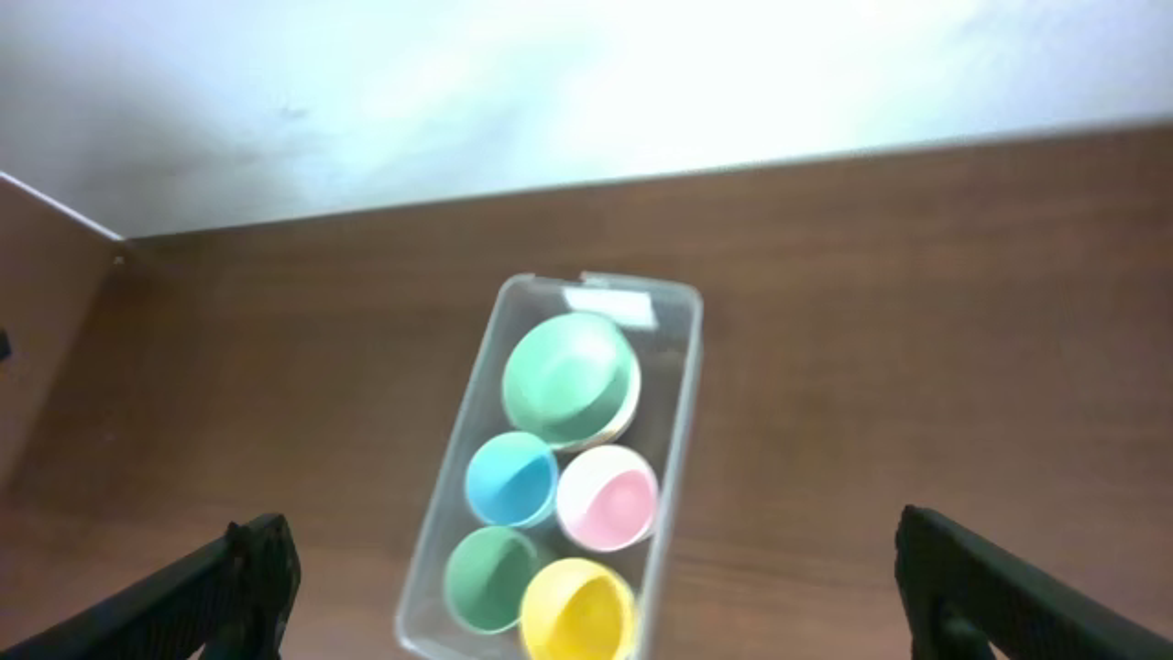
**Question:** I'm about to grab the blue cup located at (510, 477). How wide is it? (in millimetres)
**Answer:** 75 millimetres

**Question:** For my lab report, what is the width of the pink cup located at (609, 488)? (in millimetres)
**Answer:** 77 millimetres

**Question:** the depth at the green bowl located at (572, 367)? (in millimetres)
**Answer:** 558 millimetres

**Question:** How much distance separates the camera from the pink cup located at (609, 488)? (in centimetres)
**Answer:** 44.5 centimetres

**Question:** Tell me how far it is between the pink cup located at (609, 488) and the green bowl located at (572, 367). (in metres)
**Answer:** 0.143 metres

